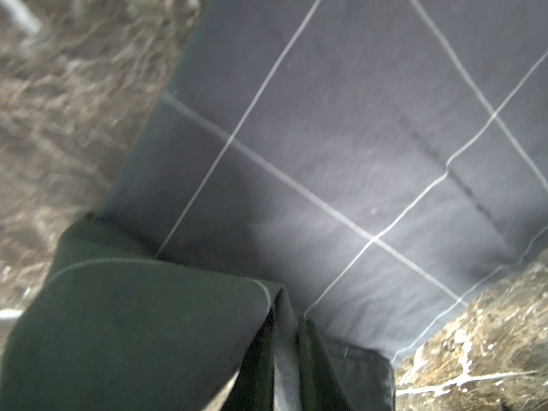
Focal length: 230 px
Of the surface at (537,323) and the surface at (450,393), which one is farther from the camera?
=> surface at (450,393)
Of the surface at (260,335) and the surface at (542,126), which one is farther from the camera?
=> surface at (542,126)
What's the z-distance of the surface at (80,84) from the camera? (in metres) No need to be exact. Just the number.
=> 0.09
